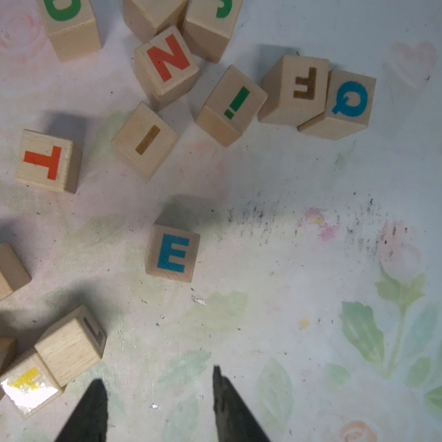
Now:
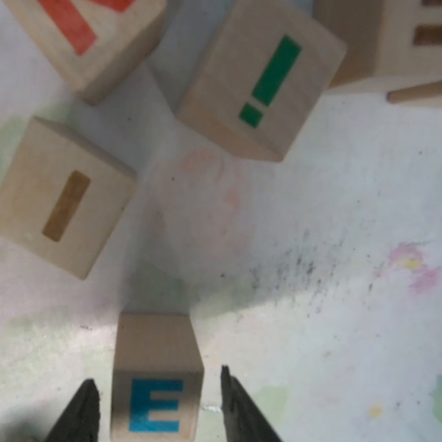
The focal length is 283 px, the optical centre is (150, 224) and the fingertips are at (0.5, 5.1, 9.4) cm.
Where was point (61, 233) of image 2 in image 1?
[143, 151]
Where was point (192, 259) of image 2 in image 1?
[196, 198]
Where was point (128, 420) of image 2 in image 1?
[158, 259]
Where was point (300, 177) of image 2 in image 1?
[255, 163]
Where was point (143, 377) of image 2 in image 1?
[169, 233]
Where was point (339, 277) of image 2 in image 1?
[277, 223]
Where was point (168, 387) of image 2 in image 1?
[181, 242]
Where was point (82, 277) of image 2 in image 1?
[148, 174]
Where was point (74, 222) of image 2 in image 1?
[150, 147]
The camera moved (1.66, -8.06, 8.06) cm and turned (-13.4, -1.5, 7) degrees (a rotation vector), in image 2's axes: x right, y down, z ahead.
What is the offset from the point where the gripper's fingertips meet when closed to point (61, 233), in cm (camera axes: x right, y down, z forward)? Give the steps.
Match in image 1: (143, 151)
Lens distortion: small, but non-square pixels can throw off triangulation
Estimated depth ≈ 7.5 cm
Right of the camera = (x - centre x) * depth / focal length = (61 - 150) * 7.5 / 283 = -2.4 cm
Down from the camera = (y - centre y) * depth / focal length = (233 - 224) * 7.5 / 283 = 0.2 cm
Offset = (right, down, depth) - fingertips = (-2.4, 0.2, 7.5) - (0.5, 5.1, 9.4) = (-2.9, -4.9, -1.9) cm
Is that point where the fingertips would close? no
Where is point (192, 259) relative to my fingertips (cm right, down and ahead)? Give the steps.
Match in image 1: (196, 198)
Lens distortion: small
Corrected for the turn = (196, 198) rotated by (13.4, 1.5, -7) degrees = (198, 122)
Parallax in y = 122 - 259 = -137 px
Pixels from centre = 122 - 224 = -102 px
Depth = (focal length * move down - pixels from centre * move ahead) / parallax = (283 * (-8.06) - (-102) * 8.06) / (-137) = (-2280.98 - (-822.12)) / (-137) = -1458.86 / (-137) = 10.6 cm
Right of the camera = (x - centre x) * depth / focal length = (192 - 150) * 10.6 / 283 = 1.6 cm
Down from the camera = (y - centre y) * depth / focal length = (259 - 224) * 10.6 / 283 = 1.3 cm
Offset = (right, down, depth) - fingertips = (1.6, 1.3, 10.6) - (0.5, 5.1, 9.4) = (1.1, -3.8, 1.2) cm
Is that point where the fingertips would close? no
